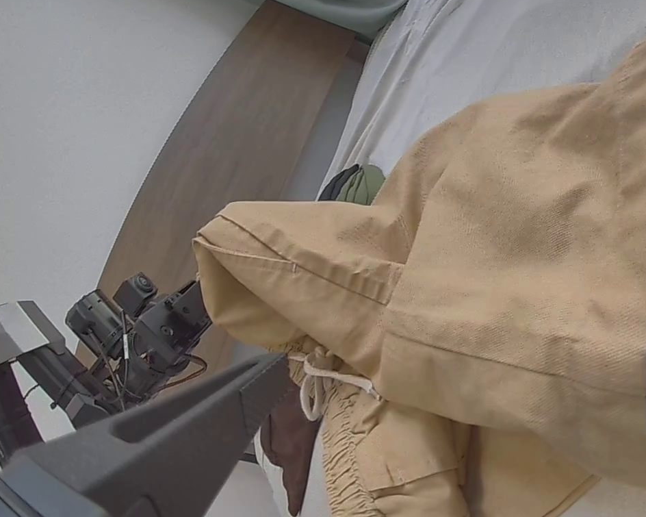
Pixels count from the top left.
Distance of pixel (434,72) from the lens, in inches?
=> 17.4 in.
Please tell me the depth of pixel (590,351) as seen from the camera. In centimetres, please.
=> 6.8 cm.
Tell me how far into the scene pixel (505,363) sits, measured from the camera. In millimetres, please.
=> 95 mm.
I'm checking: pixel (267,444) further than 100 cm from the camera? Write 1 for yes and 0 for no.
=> 0
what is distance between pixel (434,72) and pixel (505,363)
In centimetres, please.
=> 46.7 cm.
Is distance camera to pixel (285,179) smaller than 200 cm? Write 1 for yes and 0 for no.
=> 1
